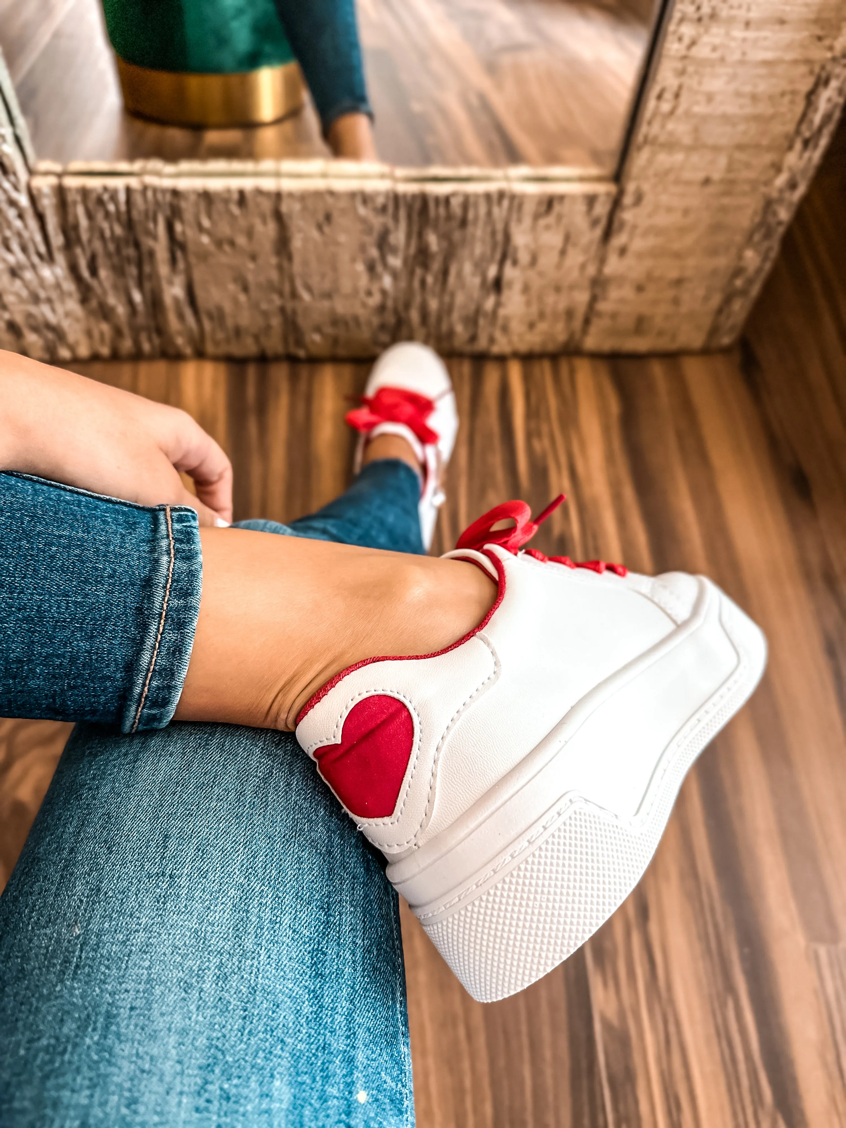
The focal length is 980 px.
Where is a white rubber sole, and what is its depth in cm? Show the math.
Pixel: (570, 834)
Edges: (448, 962), (746, 617)
Size in pixels = sqrt((746 - 448)^2 + (962 - 617)^2) = 456 px
Actual size ≈ 24.0 cm
Depth = focal length * actual size / size in pixels = 980 * 24.0 / 456 = 51.6 cm
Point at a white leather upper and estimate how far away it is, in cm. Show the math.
Pixel: (510, 685)
Edges: (358, 820), (693, 577)
Size in pixels = sqrt((693 - 358)^2 + (820 - 577)^2) = 414 px
Actual size ≈ 22.0 cm
Depth = focal length * actual size / size in pixels = 980 * 22.0 / 414 = 52.1 cm
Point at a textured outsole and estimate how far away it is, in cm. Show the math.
Pixel: (580, 856)
Edges: (465, 985), (763, 636)
Size in pixels = sqrt((763 - 465)^2 + (985 - 636)^2) = 459 px
Actual size ≈ 24.0 cm
Depth = focal length * actual size / size in pixels = 980 * 24.0 / 459 = 51.2 cm
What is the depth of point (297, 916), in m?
0.461
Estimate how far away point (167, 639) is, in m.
0.463
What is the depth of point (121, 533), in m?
0.459
